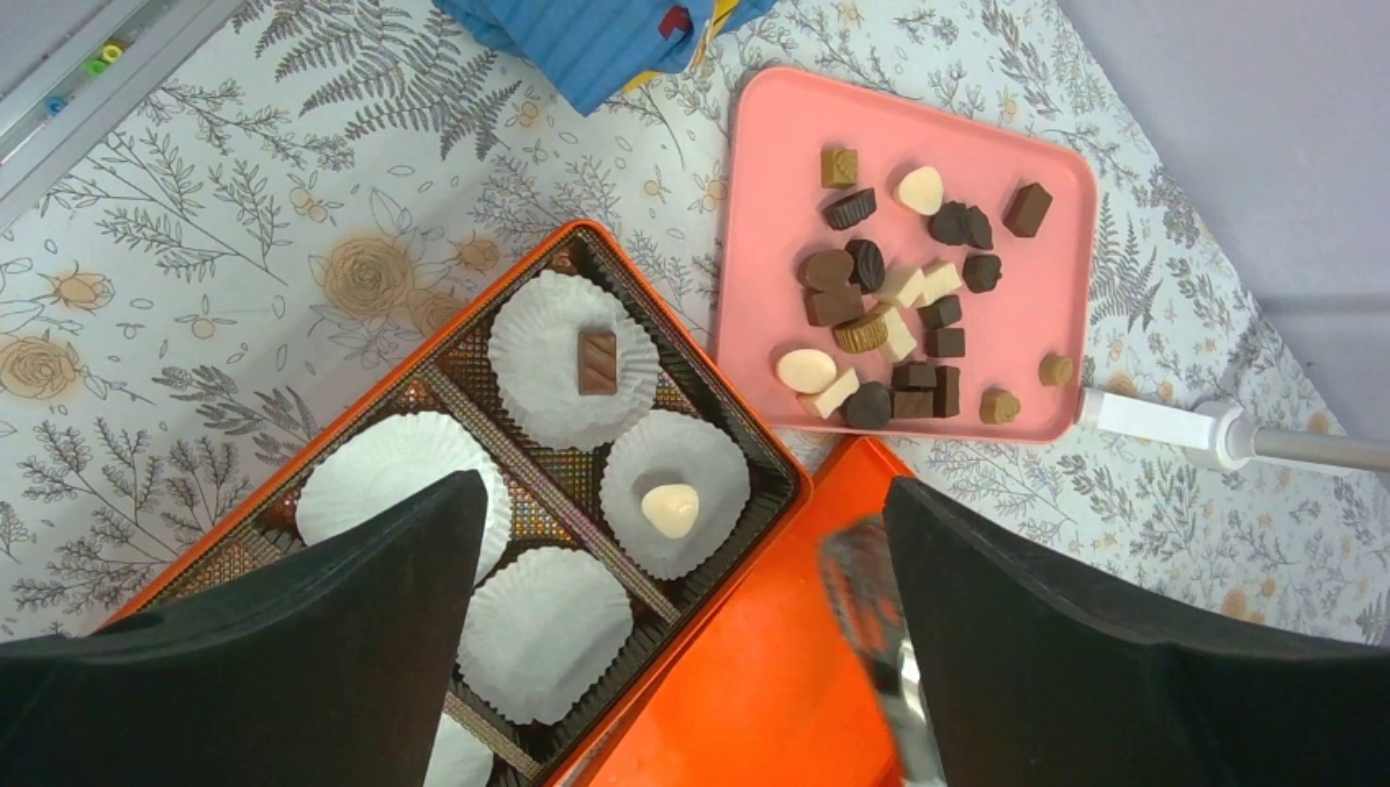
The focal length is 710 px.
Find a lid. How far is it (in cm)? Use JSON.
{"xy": [759, 714], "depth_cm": 45.9}
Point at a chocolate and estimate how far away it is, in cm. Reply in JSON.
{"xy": [1025, 213], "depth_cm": 50.7}
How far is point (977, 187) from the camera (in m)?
0.504
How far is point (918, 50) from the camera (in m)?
0.482
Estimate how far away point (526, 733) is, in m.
0.369
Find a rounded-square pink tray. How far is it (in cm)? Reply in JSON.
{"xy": [808, 113], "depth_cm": 44.6}
